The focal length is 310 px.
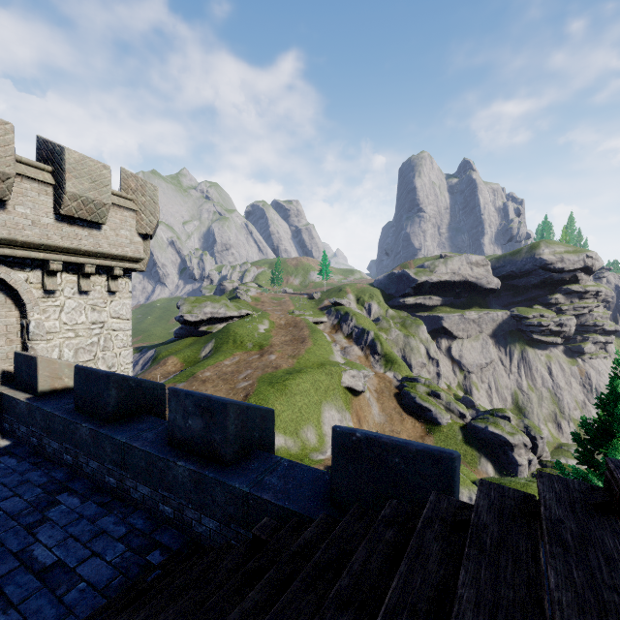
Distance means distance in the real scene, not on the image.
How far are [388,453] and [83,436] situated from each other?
5.81 m

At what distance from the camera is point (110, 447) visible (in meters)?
5.47

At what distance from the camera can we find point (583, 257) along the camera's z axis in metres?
65.8

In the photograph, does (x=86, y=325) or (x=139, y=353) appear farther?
(x=139, y=353)

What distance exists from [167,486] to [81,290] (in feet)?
25.9

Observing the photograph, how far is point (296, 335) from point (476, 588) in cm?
4781

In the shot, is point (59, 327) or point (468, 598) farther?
point (59, 327)

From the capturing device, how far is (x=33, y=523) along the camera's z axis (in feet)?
15.8

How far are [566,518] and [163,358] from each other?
177 feet

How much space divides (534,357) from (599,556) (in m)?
80.8

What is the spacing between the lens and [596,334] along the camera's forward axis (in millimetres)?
69000

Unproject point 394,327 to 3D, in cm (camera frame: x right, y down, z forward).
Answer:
(1711, 362, 6256)

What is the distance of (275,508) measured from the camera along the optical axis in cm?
379

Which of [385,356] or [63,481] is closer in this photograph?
[63,481]

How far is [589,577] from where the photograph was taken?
1.29m

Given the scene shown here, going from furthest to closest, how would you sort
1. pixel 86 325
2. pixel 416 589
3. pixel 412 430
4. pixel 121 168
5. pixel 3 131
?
1. pixel 412 430
2. pixel 121 168
3. pixel 86 325
4. pixel 3 131
5. pixel 416 589

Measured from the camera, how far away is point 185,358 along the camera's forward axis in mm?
47594

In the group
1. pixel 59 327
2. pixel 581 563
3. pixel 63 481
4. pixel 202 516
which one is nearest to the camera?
pixel 581 563

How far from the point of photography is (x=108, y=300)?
10922mm

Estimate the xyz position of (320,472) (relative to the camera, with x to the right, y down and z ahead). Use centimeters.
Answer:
(15, 234, 446)

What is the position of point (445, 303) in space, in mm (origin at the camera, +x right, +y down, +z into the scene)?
(31496, -1468, 72250)

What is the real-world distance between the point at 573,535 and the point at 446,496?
98cm

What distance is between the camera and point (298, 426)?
31.3 meters
